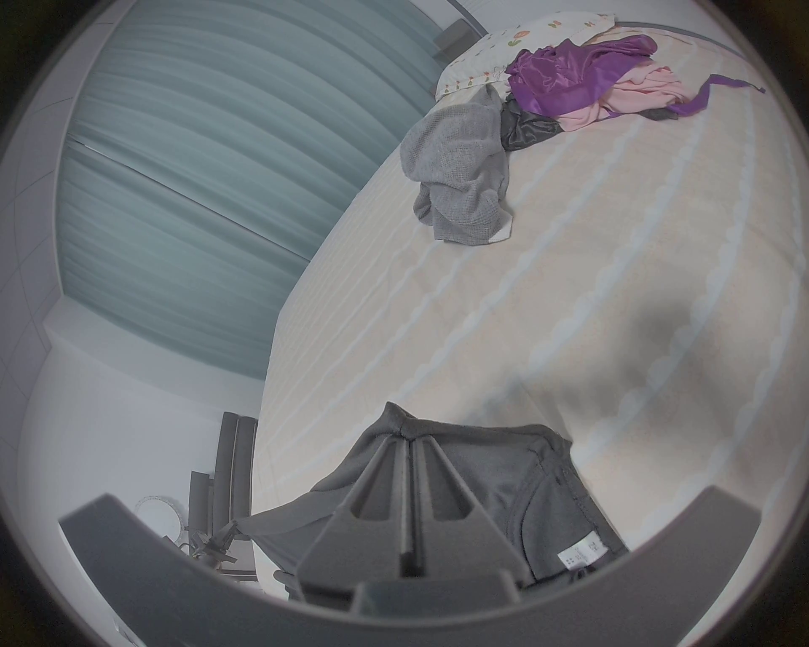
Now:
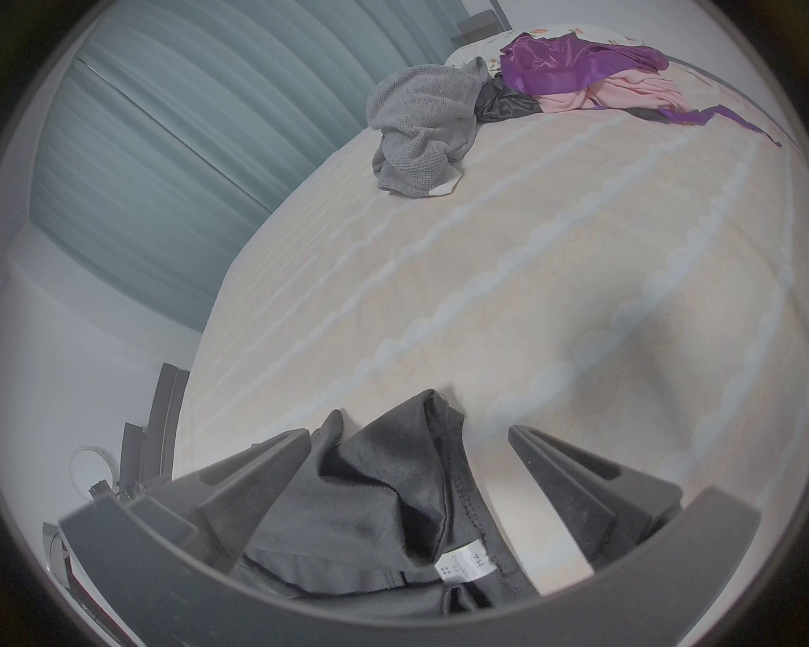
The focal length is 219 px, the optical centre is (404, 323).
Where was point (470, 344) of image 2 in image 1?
[566, 384]
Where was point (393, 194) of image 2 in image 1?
[450, 242]
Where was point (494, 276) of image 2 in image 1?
[574, 322]
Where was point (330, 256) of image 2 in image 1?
[401, 308]
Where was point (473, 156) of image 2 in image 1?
[516, 194]
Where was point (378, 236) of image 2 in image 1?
[448, 287]
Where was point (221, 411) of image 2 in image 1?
[310, 461]
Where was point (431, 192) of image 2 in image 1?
[490, 240]
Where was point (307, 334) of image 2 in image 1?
[401, 387]
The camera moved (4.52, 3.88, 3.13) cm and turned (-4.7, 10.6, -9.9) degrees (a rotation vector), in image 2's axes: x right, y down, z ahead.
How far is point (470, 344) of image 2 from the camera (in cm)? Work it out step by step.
Same point in image 1: (566, 384)
Lens distortion: too large to triangulate
Depth by eye ≈ 13.2 cm
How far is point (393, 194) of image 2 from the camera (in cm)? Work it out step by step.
Same point in image 1: (450, 242)
Lens distortion: too large to triangulate
Depth by eye ≈ 27.2 cm
